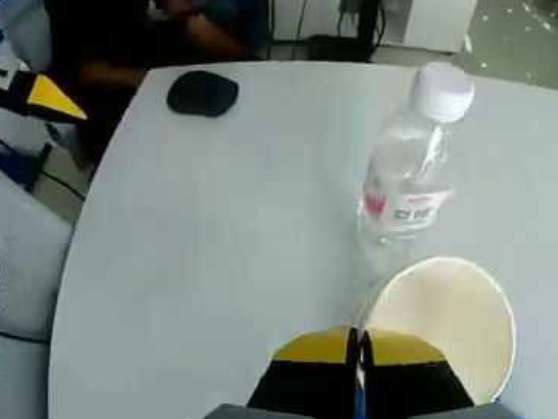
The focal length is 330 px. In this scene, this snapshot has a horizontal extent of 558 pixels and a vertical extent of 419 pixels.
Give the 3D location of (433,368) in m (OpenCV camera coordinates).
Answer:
(0.039, 0.045, 0.074)

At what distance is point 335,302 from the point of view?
25.9cm

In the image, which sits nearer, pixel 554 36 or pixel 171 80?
pixel 171 80

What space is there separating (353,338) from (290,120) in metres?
0.31

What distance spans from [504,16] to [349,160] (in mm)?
3175

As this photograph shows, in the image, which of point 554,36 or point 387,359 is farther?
point 554,36

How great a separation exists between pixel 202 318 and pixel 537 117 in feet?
1.65

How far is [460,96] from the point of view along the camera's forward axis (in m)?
0.13

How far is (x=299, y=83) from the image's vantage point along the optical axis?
0.41 meters

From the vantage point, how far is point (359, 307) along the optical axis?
0.25 meters

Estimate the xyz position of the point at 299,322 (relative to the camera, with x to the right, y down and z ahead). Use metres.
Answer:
(0.014, 0.091, 0.253)

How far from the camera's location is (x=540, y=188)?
11.55 inches

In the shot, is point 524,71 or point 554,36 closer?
point 524,71

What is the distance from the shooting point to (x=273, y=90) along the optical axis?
1.331 feet

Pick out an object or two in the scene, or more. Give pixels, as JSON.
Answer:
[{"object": "paper cup", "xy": [444, 316]}, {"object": "water bottle", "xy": [409, 182]}]

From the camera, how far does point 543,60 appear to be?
5.566 feet

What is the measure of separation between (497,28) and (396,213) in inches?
112.10

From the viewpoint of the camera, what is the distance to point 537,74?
1.59 metres
